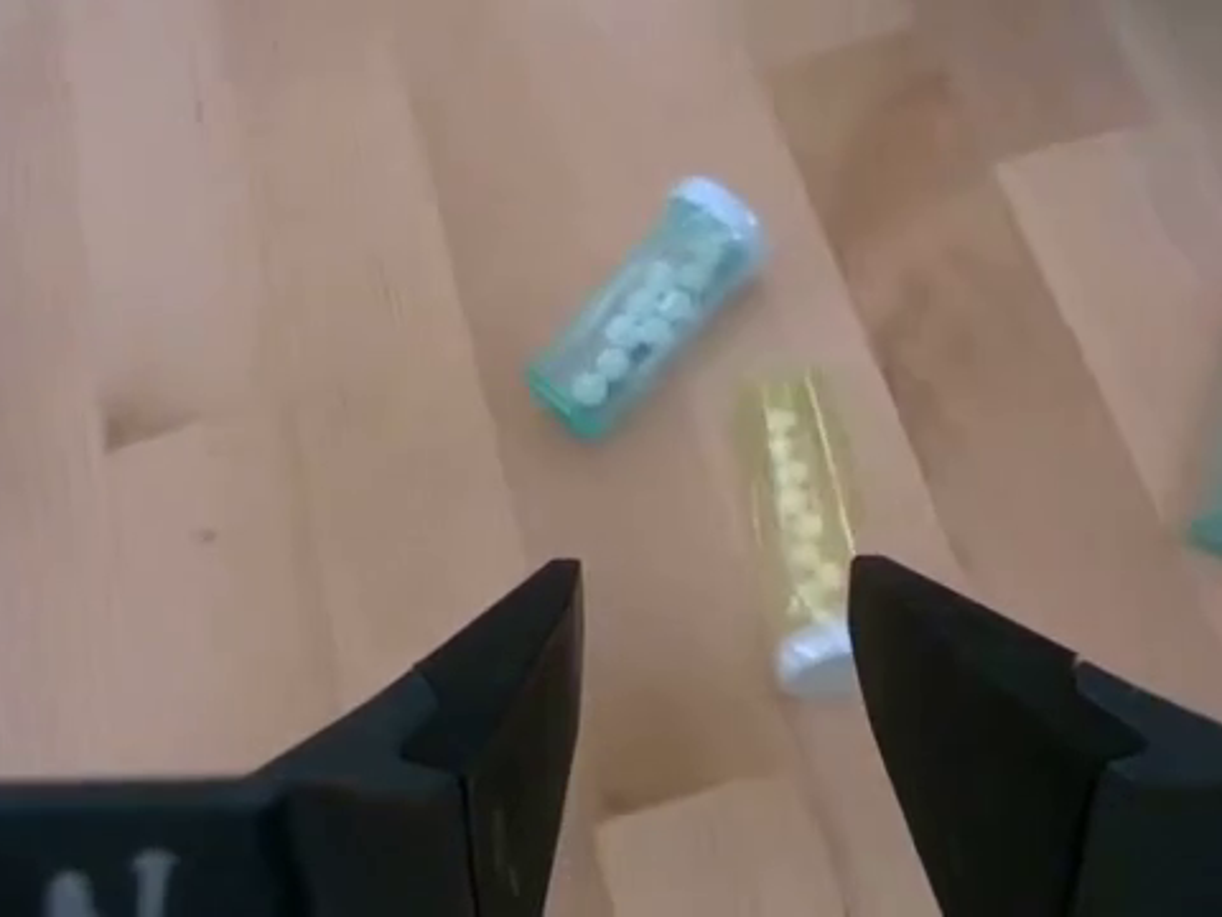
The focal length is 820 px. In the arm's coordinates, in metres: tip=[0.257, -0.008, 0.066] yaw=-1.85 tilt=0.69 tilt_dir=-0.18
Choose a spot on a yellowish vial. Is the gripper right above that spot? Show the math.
Yellowish vial: at (793, 523)
Spot straight below the gripper: (728, 650)
Gap right in the image ≈ 0.015 m
Gap up in the image ≈ 0.029 m
Image right, in the arm's axes = (cos(yaw), sin(yaw)) = (cos(-1.85), sin(-1.85)) = (-0.276, -0.961)
Image up, in the arm's axes = (-sin(yaw), cos(yaw)) = (0.961, -0.276)
Move = gap right * image right + gap up * image up = 0.015 * (-0.276, -0.961) + 0.029 * (0.961, -0.276) = (0.024, -0.022) m
New position = tip + move = (0.257, -0.008) + (0.024, -0.022) = (0.281, -0.030) m
Distance to move = sqrt(0.024^2 + (-0.022)^2) = 0.033 m
Lined up (within 0.02 m)? 0.033 >= 0.02, so no
